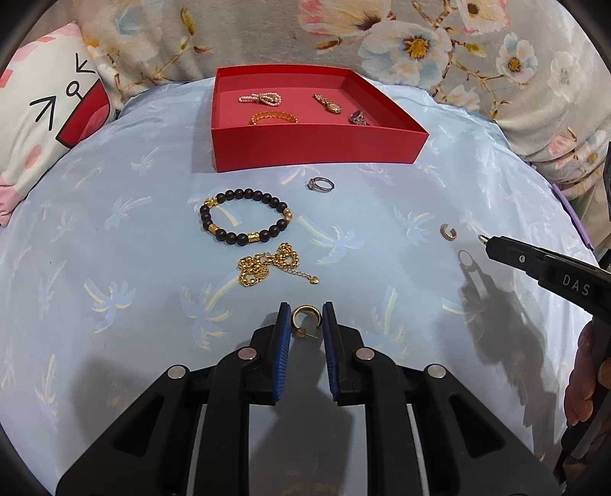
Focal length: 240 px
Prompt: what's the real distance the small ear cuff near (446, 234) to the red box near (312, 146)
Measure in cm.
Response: 15.4 centimeters

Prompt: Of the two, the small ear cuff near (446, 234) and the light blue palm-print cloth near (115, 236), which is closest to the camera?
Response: the light blue palm-print cloth

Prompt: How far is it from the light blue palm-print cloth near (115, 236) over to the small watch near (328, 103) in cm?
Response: 33.6 centimeters

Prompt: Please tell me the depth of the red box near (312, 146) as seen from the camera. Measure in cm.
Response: 21.5 centimeters

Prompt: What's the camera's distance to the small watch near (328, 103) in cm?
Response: 31.7 centimeters

